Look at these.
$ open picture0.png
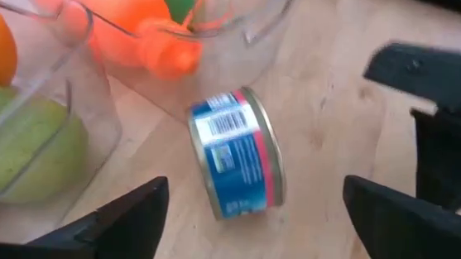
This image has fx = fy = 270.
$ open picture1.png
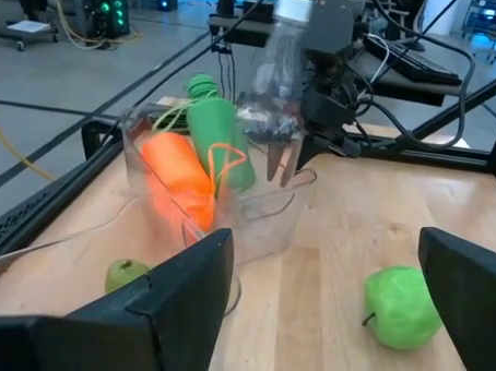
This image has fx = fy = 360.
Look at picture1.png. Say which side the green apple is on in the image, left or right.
Right.

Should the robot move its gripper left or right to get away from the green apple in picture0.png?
Right.

